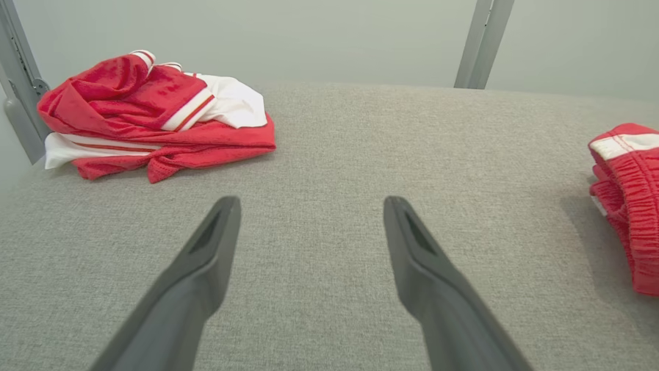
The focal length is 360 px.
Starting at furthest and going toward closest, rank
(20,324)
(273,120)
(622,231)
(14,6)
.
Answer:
1. (14,6)
2. (273,120)
3. (622,231)
4. (20,324)

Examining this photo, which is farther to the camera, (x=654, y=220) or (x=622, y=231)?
(x=622, y=231)

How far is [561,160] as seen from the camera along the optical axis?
362 millimetres

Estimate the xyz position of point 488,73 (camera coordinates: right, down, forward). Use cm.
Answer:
(35.5, -25.3, 83.2)

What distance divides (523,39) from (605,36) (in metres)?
0.173

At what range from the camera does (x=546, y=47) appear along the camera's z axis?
0.800 metres

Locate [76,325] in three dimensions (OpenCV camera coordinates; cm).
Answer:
(-15.5, 8.6, 20.3)

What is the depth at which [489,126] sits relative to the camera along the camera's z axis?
16.28 inches

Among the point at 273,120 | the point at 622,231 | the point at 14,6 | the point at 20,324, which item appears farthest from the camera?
the point at 14,6

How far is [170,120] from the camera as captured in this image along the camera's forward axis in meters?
0.305

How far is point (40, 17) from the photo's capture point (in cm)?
70.9

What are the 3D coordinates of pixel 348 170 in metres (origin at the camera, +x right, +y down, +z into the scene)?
(0.017, -0.014, 0.328)

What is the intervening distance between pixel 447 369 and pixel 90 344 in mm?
215

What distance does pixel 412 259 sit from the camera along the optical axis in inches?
3.38

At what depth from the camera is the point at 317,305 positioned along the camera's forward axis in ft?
0.743

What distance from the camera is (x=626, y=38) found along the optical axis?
789 mm

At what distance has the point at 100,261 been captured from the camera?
0.238 m

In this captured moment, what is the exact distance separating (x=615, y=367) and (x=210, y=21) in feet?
2.654

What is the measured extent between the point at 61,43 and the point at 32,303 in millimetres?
780

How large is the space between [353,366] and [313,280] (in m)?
0.058

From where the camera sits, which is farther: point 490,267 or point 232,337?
point 490,267

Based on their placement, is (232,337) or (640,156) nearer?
(232,337)

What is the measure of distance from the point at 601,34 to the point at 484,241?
77.6 centimetres
